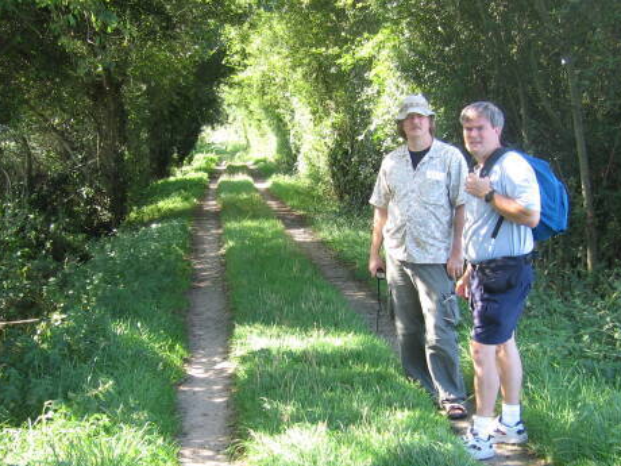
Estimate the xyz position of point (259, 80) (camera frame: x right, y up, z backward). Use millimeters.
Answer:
(-1999, 6007, -31271)

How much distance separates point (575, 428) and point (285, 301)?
4.58 m

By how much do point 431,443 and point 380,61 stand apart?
10787 mm

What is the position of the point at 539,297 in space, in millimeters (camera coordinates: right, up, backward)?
(2637, -750, -8968)

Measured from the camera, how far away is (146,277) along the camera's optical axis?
11.0m

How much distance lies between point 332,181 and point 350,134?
1.85m

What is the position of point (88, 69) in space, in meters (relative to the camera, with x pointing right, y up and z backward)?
(-3.41, 2.50, -12.16)

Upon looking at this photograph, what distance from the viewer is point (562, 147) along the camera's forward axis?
1051 centimetres

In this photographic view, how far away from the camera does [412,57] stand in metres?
12.2

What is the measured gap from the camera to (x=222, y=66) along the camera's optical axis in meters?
26.5

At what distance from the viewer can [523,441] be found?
517cm

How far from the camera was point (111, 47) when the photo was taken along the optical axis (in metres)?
11.9

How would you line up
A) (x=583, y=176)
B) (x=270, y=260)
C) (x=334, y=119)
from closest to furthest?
(x=583, y=176), (x=270, y=260), (x=334, y=119)

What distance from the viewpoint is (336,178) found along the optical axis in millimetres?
23057

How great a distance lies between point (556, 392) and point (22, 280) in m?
6.43

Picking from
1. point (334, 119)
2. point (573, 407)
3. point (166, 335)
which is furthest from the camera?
point (334, 119)

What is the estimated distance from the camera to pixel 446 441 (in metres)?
4.67

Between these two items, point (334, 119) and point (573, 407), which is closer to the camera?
point (573, 407)

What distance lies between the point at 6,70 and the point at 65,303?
5.11 metres

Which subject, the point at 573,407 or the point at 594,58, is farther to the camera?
the point at 594,58

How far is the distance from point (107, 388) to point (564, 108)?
7.45 meters

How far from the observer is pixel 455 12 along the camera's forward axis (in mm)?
10897

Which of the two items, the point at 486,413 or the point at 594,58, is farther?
the point at 594,58
